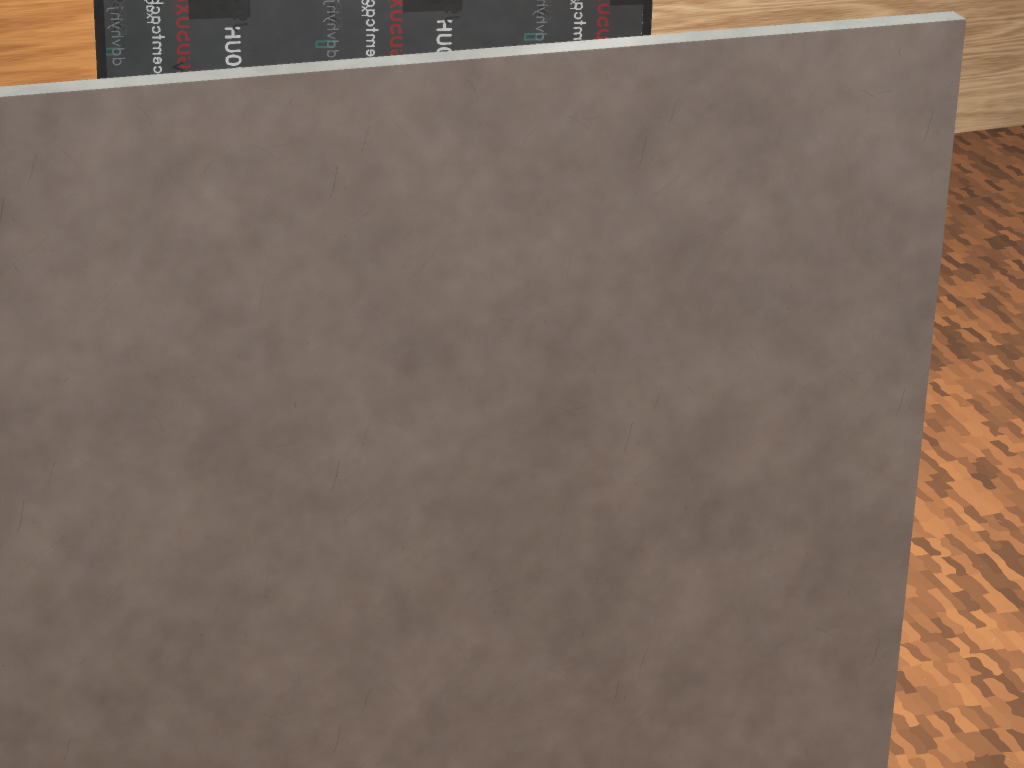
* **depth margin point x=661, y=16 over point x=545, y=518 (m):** 3.63
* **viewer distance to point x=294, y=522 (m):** 1.80
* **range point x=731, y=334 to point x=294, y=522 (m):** 0.35
